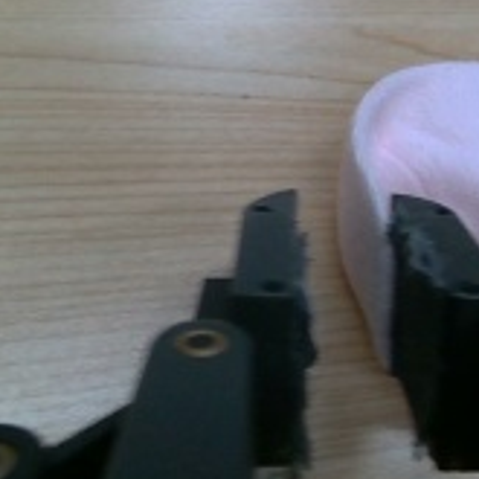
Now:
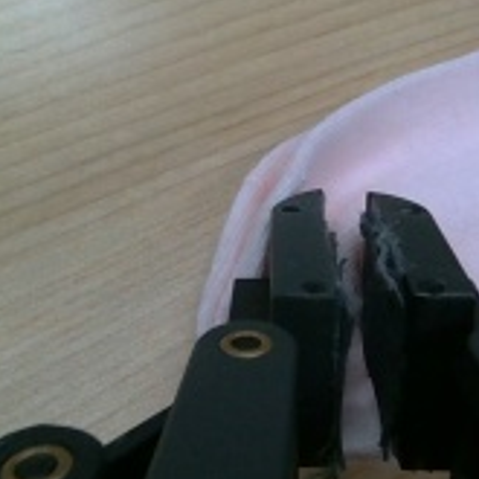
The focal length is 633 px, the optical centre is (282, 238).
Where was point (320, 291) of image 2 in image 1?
on the gripper
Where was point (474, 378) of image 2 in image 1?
on the gripper
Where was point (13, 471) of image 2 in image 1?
on the gripper
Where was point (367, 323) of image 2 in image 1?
on the gripper
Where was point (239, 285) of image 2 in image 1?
on the gripper
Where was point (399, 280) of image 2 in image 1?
on the gripper
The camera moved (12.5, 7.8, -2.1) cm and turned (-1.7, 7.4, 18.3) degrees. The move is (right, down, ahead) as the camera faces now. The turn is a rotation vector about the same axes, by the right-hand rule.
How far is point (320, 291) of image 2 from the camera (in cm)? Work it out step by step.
In image 1: it moves with the camera, so can't triangulate
Estimated depth ~ 7.7 cm
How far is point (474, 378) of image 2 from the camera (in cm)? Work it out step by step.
In image 1: it moves with the camera, so can't triangulate
Estimated depth ~ 6.9 cm
